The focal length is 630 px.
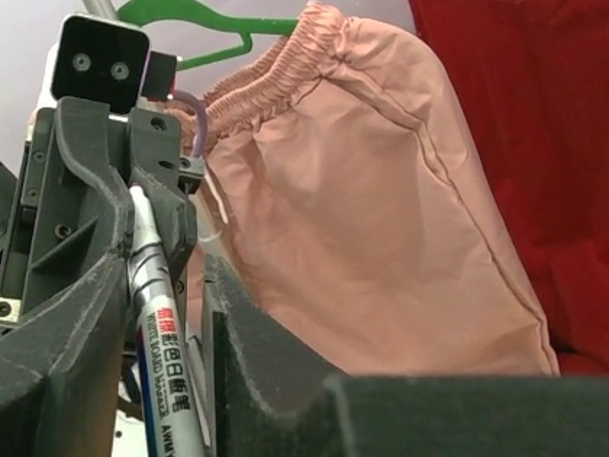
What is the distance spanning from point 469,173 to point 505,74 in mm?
208

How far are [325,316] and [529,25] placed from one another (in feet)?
1.06

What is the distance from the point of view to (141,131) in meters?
0.24

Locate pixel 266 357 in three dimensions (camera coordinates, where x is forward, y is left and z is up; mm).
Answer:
(88, 6, -18)

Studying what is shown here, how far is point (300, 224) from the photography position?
57.1 cm

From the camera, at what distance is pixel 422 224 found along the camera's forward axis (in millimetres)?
529

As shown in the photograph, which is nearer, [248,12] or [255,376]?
[255,376]

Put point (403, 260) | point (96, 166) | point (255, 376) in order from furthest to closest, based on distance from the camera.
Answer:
1. point (403, 260)
2. point (96, 166)
3. point (255, 376)

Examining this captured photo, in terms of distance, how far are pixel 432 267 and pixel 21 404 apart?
1.699 ft

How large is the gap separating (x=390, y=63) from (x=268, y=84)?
0.09m

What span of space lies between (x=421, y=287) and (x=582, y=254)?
0.18 meters

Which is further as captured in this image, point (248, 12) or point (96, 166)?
point (248, 12)

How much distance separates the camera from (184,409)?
10.5 cm

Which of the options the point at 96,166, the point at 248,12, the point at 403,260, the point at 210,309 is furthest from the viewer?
the point at 248,12

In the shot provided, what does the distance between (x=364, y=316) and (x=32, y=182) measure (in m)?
0.45

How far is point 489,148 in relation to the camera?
2.344 ft

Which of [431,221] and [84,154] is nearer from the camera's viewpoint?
[84,154]

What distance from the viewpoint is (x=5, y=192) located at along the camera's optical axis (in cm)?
29.5

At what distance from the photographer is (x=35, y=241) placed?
0.21m

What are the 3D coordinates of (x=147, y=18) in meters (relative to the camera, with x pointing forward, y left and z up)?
(0.479, 0.126, 0.169)

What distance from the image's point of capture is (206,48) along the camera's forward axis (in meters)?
0.54

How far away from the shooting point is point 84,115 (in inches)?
9.18

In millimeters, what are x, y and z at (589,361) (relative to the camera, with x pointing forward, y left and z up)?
(584, -235, -111)
